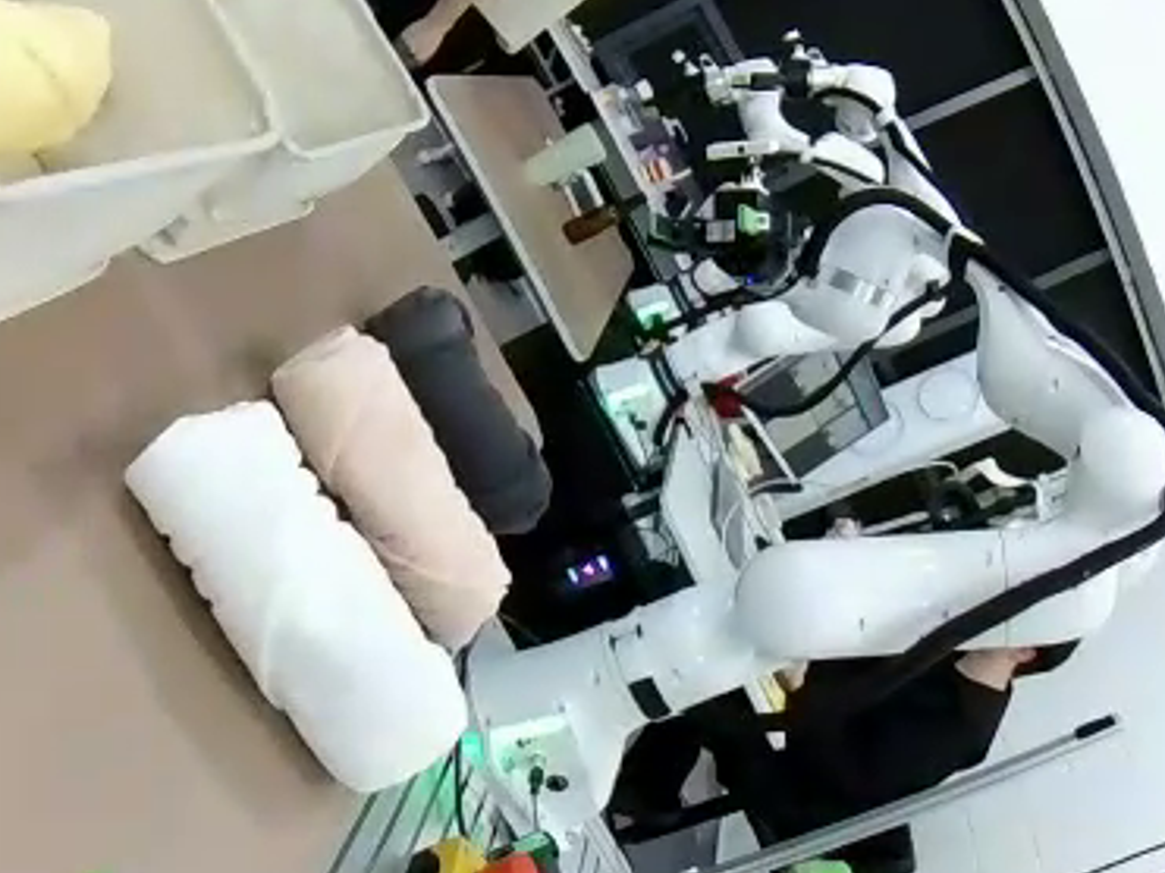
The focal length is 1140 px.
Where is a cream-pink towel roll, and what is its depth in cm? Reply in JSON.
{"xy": [365, 434], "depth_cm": 69.7}
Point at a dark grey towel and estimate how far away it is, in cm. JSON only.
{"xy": [428, 331], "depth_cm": 84.6}
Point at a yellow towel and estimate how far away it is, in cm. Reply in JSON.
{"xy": [7, 80], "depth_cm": 47.3}
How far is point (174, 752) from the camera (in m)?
0.503
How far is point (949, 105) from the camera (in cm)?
408.4
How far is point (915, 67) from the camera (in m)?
4.074
